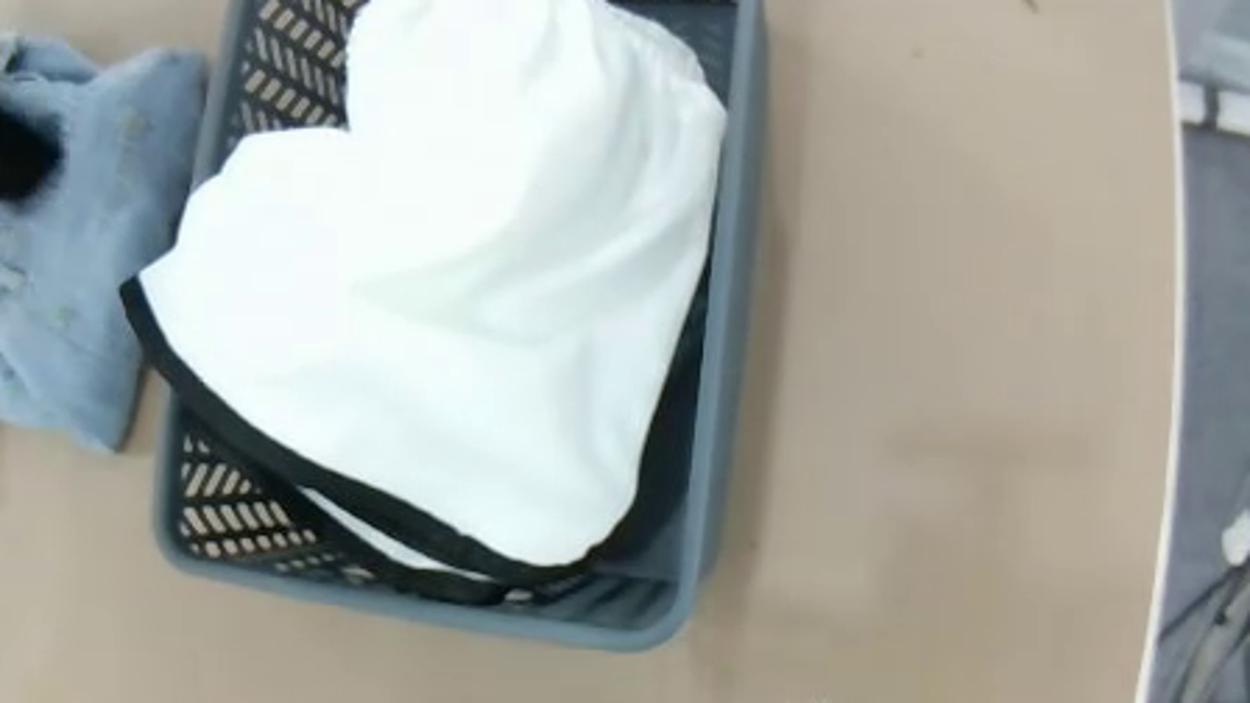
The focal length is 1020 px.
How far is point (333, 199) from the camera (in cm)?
33.6
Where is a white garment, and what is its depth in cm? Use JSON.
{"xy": [433, 297], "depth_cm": 33.3}
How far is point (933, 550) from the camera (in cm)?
42.8
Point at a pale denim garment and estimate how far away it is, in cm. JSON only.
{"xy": [48, 352], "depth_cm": 51.5}
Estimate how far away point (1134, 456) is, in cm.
40.1
